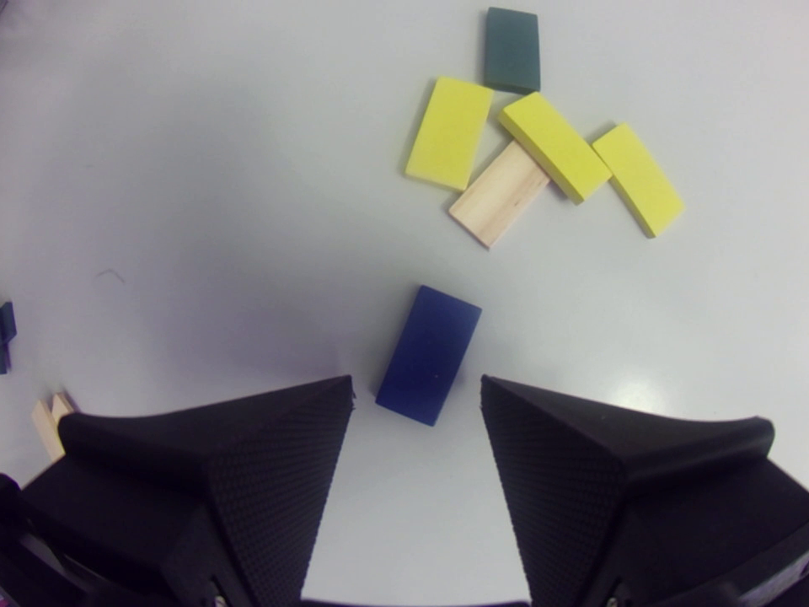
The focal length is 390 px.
To grasp the wooden brick at (498, 196), the gripper must open about 1.9 cm.
Width-wise, the loose blue brick at (428, 354) comes in at 2.1 cm.
At full length, the loose blue brick at (428, 354) measures close to 4.1 cm.
The distance separating the white table at (192, 212) and the loose blue brick at (428, 354) is roughly 10.5 cm.
Measured in 3D, the distance from the wooden brick at (498, 196) to the dark green brick at (512, 51) is 6.1 cm.
